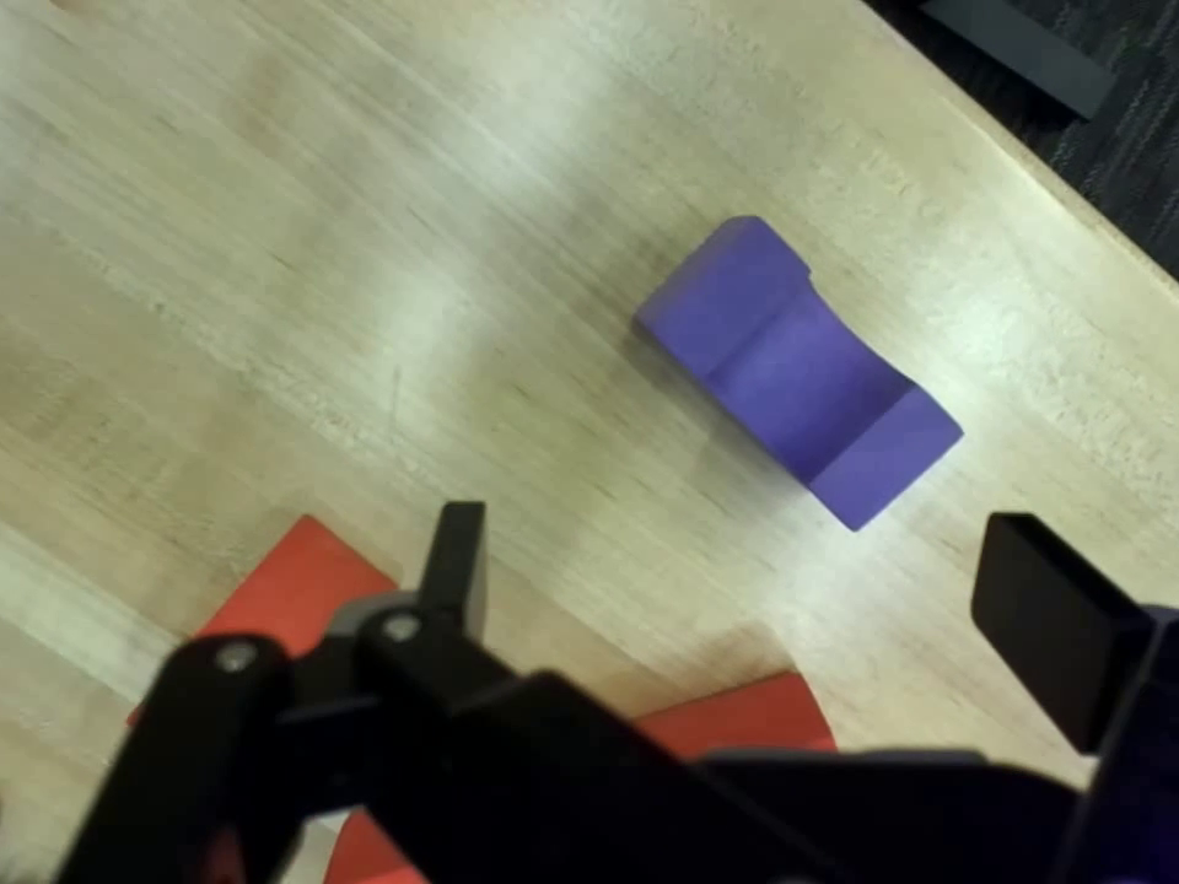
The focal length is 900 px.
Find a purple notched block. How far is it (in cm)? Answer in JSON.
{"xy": [840, 415], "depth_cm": 23.4}
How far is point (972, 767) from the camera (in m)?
0.094
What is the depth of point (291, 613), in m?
0.240
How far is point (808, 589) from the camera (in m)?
0.271
